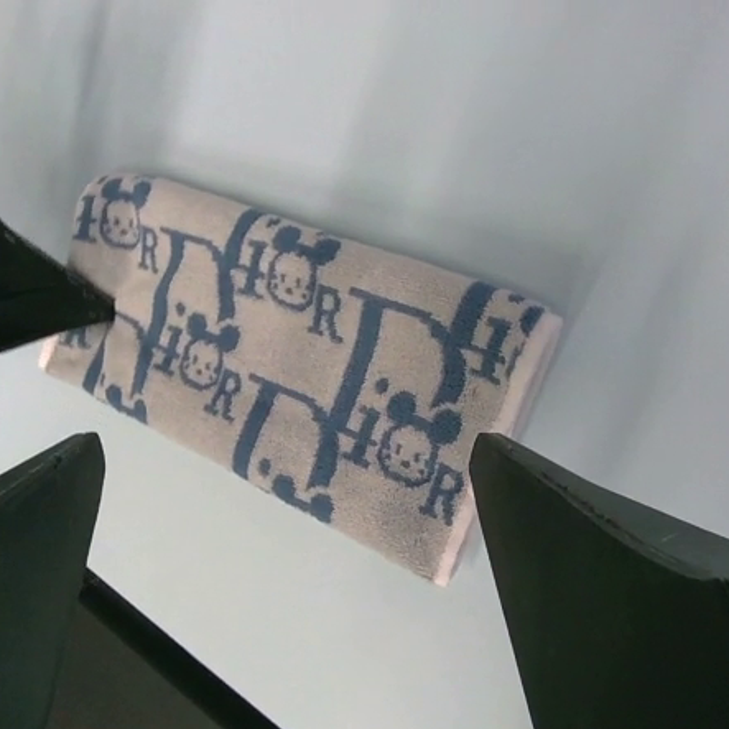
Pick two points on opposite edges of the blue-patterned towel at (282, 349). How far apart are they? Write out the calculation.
True size ≈ 12.4 cm
Opposite edges: (228, 467), (333, 238)
Apparent size = √((333 - 228)² + (467 - 238)²) = 252 px
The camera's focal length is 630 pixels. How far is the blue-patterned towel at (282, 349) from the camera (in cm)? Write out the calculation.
Depth = focal length × true size / apparent size = 630 × 12.4 / 252 = 31.0 cm
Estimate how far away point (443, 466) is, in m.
0.263
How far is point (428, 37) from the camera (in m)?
0.292
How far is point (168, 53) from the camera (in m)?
0.373
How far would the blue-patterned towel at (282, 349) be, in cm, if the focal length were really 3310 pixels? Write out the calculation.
Depth = focal length × true size / apparent size = 3310 × 12.4 / 252 = 162.9 cm
